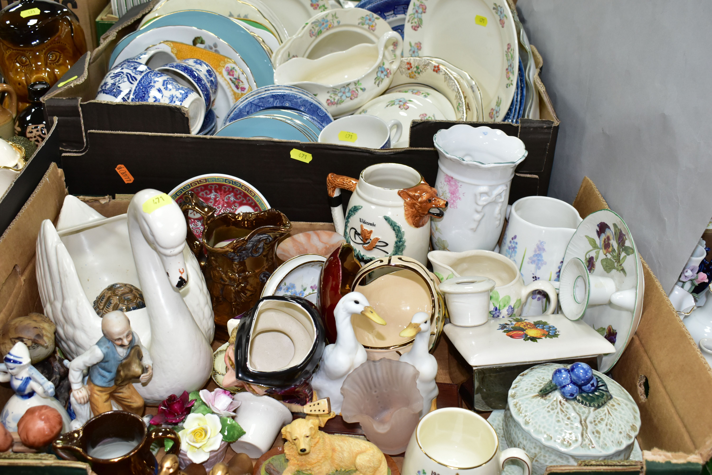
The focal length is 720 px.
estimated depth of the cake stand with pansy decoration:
80.7 cm
